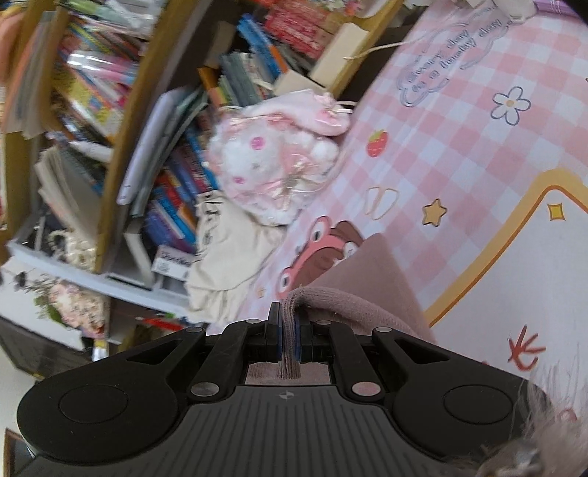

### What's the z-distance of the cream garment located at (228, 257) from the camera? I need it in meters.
The depth of the cream garment located at (228, 257) is 0.527m.

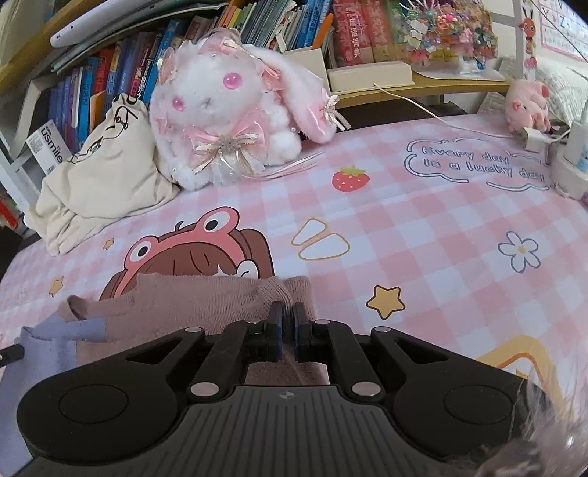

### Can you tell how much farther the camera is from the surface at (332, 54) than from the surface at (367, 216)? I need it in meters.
The offset in depth of the surface at (332, 54) relative to the surface at (367, 216) is 0.096m.

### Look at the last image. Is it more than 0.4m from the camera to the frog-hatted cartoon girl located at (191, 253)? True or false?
false

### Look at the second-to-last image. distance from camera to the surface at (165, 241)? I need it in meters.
Relative to the camera, the surface at (165, 241) sits at a depth of 0.622m.

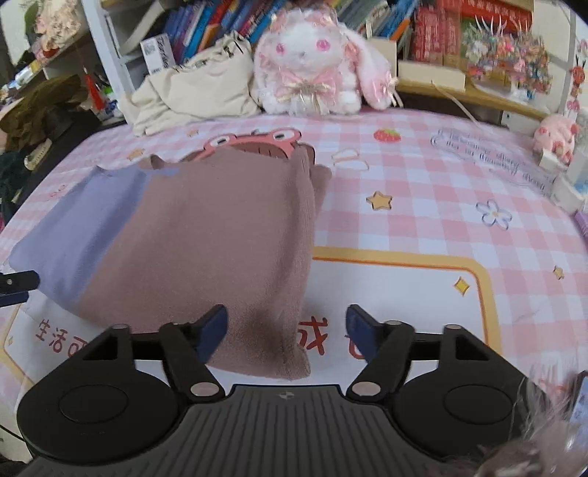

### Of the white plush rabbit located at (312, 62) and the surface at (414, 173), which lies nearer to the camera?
The white plush rabbit located at (312, 62) and the surface at (414, 173) differ in depth, and the closer of them is the surface at (414, 173).

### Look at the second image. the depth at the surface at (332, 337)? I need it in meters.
In camera coordinates, the surface at (332, 337) has a depth of 0.084m.

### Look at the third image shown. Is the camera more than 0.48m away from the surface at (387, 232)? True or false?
false

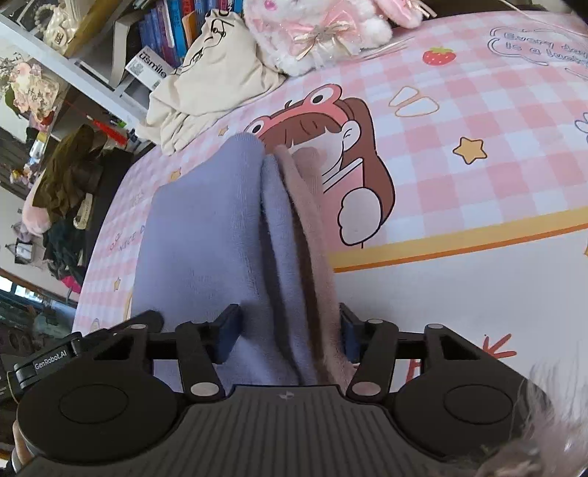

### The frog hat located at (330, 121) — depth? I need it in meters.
From the lens, the frog hat located at (330, 121) is about 0.248m away.

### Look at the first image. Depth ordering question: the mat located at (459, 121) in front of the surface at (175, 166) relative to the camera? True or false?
true

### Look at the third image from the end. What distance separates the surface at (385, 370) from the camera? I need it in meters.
The surface at (385, 370) appears at a camera distance of 0.069m.

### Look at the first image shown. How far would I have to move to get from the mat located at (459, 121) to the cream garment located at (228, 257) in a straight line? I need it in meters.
As the crow flies, the mat located at (459, 121) to the cream garment located at (228, 257) is 0.449m.

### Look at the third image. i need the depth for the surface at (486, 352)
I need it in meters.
The depth at the surface at (486, 352) is 0.064m.

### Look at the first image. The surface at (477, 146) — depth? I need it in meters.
The photo places the surface at (477, 146) at a depth of 0.181m.

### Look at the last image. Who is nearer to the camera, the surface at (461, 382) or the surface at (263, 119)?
Depth-wise, of the surface at (461, 382) and the surface at (263, 119), the nearer is the surface at (461, 382).

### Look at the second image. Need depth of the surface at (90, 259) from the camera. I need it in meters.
Looking through the camera, the surface at (90, 259) is about 0.299m away.

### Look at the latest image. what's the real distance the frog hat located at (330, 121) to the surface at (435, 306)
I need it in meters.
The frog hat located at (330, 121) and the surface at (435, 306) sit about 0.197m from each other.

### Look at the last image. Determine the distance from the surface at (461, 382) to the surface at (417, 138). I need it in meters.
The surface at (417, 138) lies at a distance from the surface at (461, 382) of about 0.187m.

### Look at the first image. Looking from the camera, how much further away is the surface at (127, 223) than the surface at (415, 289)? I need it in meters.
The surface at (127, 223) is more remote from the camera than the surface at (415, 289) by 0.412m.

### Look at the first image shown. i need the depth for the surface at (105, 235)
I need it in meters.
Along the camera's viewing axis, the surface at (105, 235) is 0.504m out.

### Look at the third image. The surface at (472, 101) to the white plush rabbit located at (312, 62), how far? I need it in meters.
As the crow flies, the surface at (472, 101) to the white plush rabbit located at (312, 62) is 0.287m.

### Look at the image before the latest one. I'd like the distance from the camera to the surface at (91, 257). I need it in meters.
The estimated depth of the surface at (91, 257) from the camera is 0.228m.

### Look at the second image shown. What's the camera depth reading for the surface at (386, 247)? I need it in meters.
Along the camera's viewing axis, the surface at (386, 247) is 0.201m out.

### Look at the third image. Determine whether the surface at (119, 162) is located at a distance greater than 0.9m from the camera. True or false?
false

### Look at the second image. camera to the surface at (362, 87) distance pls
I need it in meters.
The camera is separated from the surface at (362, 87) by 0.326m.

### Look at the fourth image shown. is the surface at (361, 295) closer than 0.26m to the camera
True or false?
true

